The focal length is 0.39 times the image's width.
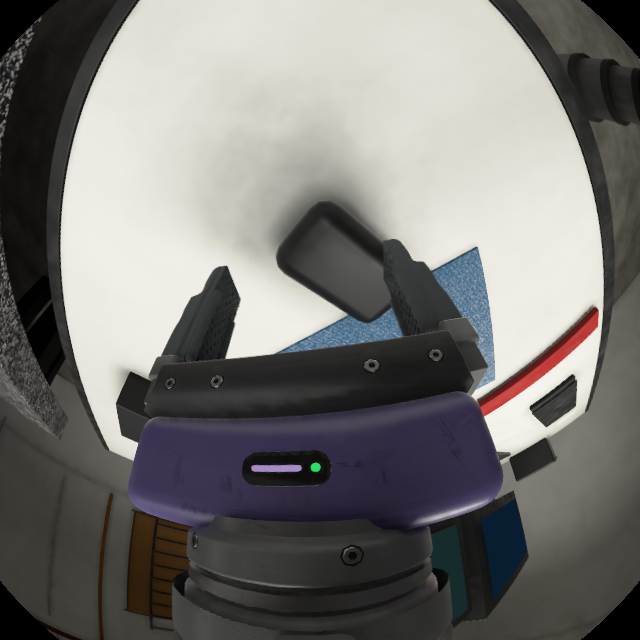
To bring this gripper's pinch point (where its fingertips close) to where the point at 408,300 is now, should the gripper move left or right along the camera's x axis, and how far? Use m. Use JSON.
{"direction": "right", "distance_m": 0.045}

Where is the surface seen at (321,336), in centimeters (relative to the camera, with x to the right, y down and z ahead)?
(0.2, 1.7, 25.1)

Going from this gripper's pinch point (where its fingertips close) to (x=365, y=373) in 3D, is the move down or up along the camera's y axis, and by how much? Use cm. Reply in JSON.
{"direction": "down", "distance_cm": 4.4}

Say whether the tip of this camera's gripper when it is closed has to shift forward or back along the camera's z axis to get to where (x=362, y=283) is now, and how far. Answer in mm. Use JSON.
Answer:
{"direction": "forward", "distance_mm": 28}

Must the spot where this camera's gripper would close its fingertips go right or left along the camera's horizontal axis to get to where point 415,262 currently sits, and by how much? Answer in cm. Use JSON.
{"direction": "right", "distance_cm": 5.5}

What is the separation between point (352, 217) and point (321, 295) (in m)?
0.063

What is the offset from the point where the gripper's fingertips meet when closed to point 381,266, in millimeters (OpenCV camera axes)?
(52, -7, 19)

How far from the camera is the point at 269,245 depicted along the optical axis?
186mm

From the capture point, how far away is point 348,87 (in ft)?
0.357

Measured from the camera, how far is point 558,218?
0.159 meters

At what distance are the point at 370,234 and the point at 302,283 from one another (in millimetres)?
60

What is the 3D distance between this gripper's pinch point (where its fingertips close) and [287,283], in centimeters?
6.3

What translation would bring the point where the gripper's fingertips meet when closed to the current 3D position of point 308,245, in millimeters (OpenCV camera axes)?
(1, -18, 7)

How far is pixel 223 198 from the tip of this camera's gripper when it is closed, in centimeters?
8.5

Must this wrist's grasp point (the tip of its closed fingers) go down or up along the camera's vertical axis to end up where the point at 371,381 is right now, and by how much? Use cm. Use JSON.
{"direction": "down", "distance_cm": 4.6}

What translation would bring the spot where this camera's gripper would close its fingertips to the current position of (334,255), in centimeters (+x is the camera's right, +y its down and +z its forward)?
(1.8, -1.3, 1.2)

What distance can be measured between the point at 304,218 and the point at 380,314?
98 mm

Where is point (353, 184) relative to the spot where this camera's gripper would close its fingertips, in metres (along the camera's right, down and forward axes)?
(0.032, -0.065, 0.006)

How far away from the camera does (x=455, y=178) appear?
0.149m

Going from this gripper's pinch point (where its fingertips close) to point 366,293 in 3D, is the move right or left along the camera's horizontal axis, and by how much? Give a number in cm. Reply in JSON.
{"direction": "right", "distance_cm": 4.3}
